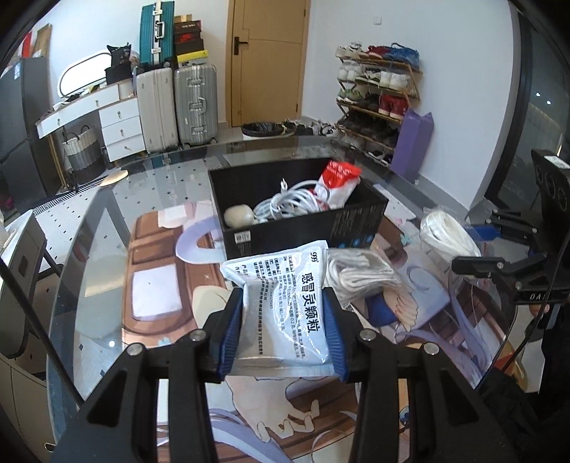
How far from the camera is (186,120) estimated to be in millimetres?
1458

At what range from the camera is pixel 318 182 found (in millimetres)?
276

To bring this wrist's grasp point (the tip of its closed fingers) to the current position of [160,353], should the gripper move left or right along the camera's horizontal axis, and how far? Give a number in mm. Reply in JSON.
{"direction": "left", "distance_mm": 48}

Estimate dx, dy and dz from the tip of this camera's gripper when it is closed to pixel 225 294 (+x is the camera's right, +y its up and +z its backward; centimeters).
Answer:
(-5.7, -2.1, -7.4)

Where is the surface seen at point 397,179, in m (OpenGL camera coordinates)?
(0.266, 0.135, -0.452)

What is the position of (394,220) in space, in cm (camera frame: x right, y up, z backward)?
(17.6, 2.6, -31.8)

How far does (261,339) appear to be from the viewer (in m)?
0.102

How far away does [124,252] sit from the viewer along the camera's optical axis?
0.232 meters

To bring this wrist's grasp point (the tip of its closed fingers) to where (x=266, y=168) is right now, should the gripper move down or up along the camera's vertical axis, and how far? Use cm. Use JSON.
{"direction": "up", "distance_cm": 12.1}

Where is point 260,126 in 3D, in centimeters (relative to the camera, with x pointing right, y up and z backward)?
(-15.2, 71.1, -127.7)

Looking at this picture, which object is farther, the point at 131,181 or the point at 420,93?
the point at 420,93

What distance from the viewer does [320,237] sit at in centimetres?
21.0

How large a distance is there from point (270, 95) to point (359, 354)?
261.2cm

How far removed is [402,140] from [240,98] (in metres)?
1.686

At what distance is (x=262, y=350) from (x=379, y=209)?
0.190 meters

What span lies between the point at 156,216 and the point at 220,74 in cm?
216.4

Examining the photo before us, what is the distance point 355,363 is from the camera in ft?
0.217

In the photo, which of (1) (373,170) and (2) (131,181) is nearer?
(2) (131,181)

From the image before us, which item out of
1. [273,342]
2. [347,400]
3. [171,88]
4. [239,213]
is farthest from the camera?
[171,88]

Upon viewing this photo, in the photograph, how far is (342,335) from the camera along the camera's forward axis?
79mm

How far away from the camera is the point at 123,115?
114.8 cm

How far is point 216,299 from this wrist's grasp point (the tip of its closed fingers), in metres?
0.098

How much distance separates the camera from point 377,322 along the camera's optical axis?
190 millimetres

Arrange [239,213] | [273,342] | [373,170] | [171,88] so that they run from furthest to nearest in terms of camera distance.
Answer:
[171,88] > [373,170] > [239,213] > [273,342]

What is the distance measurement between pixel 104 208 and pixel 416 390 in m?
0.467

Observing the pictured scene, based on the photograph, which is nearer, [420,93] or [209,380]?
[209,380]

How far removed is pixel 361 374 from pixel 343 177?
223 mm
